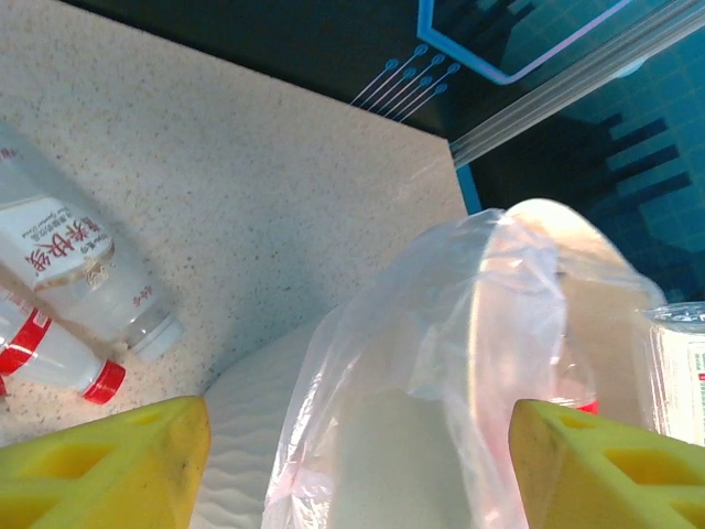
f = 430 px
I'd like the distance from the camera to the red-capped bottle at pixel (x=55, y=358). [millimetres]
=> 281 millimetres.
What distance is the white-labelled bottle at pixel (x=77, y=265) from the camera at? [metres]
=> 0.283 metres.
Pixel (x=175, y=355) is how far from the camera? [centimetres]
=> 36.8 centimetres.
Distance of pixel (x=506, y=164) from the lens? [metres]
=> 0.776 metres.
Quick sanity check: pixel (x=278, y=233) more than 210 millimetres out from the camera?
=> Yep.
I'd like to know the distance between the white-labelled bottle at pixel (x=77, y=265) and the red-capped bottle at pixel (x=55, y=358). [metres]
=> 0.064 metres.
